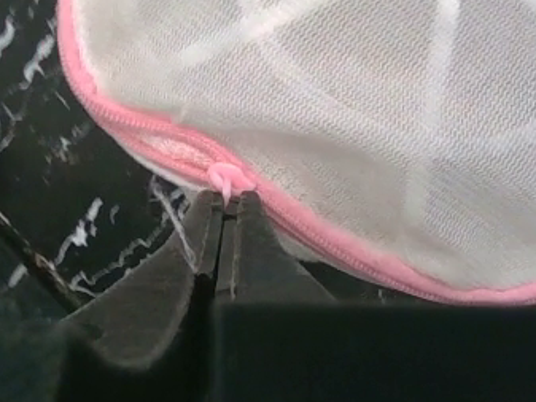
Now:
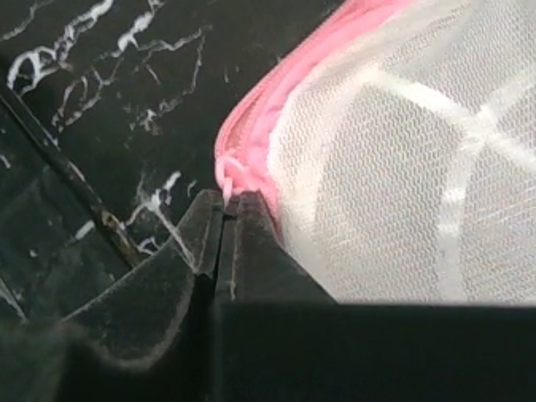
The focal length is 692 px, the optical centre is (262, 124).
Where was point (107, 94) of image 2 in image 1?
[20, 130]
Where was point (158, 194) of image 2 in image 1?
[82, 226]
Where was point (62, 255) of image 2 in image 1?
out of view
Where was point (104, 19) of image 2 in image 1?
[8, 52]
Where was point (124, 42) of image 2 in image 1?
[30, 71]
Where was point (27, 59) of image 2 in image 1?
out of view
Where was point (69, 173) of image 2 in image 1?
out of view
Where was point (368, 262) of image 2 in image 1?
hidden
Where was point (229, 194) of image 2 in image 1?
on the gripper
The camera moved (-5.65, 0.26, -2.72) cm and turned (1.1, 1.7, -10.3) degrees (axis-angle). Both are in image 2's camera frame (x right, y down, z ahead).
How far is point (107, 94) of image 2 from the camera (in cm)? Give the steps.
Same point in image 1: (20, 130)
Lens distortion: small
Corrected for the turn = (20, 130) rotated by (-1.1, -1.7, 10.3) degrees = (-1, 98)
Parallax in x = -1 - 107 = -108 px
Pixels from centre = -1 - 262 = -263 px
Depth = (focal length * move right - pixels from centre * move ahead) / parallax = (692 * (-5.65) - (-263) * (-2.72)) / (-108) = (-3909.8 - 715.36) / (-108) = -4625.16 / (-108) = 42.8 cm
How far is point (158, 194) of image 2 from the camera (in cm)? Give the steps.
Same point in image 1: (82, 226)
Lens distortion: small
Corrected for the turn = (82, 226) rotated by (-1.1, -1.7, 10.3) degrees = (43, 204)
Parallax in x = 43 - 158 = -115 px
Pixels from centre = 43 - 262 = -219 px
Depth = (focal length * move right - pixels from centre * move ahead) / parallax = (692 * (-5.65) - (-219) * (-2.72)) / (-115) = (-3909.8 - 595.68) / (-115) = -4505.48 / (-115) = 39.2 cm
